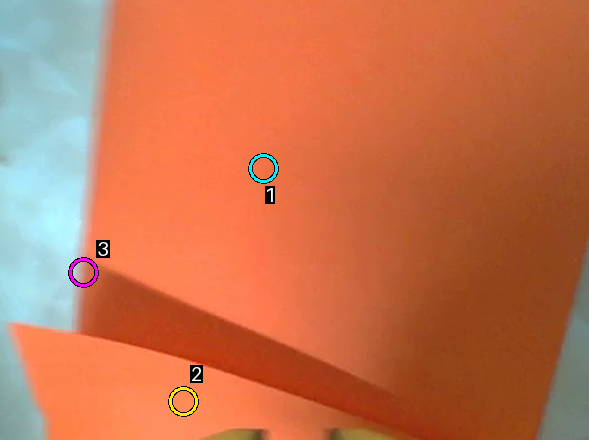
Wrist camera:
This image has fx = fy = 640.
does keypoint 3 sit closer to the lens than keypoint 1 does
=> No.
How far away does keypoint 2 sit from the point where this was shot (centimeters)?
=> 13.0cm from the camera.
